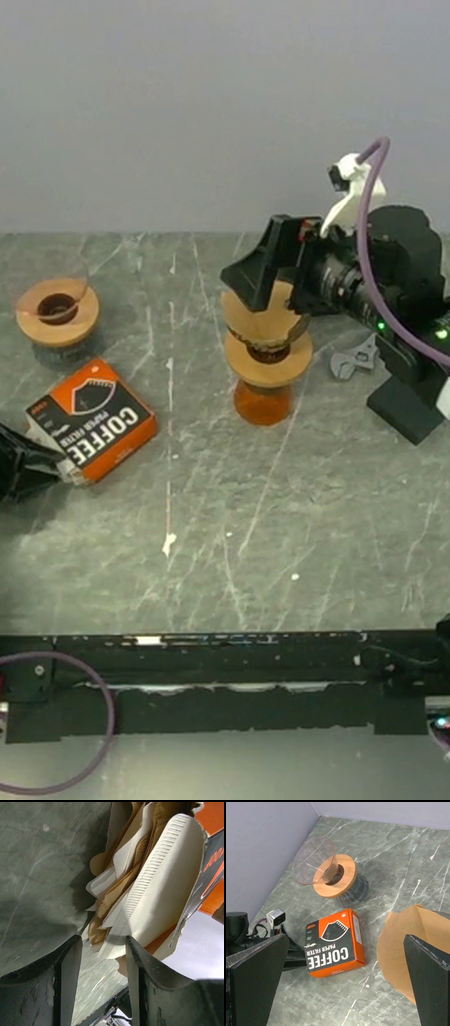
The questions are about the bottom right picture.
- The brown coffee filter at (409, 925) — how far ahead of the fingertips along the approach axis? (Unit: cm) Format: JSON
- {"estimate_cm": 7.7}
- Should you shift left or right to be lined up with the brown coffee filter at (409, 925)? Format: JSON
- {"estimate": "right"}
